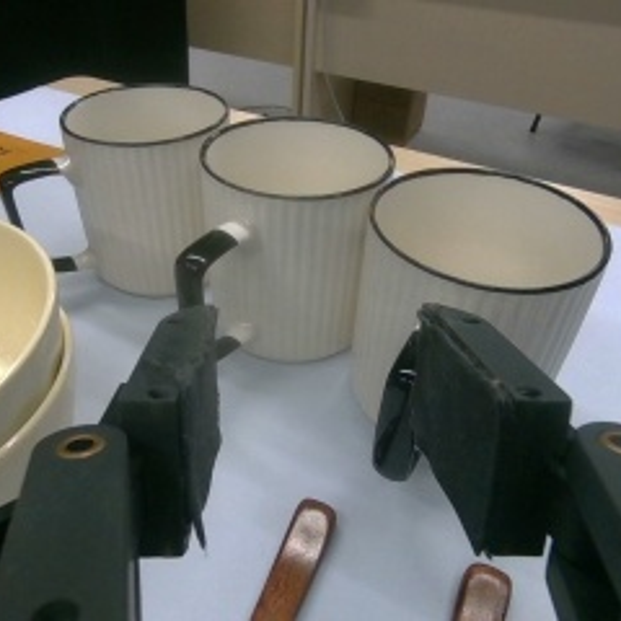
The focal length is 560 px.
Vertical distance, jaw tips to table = 12.4 cm
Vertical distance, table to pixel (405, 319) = 7.3 cm
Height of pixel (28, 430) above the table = 6.3 cm
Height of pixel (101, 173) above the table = 8.1 cm
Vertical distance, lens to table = 20.2 cm
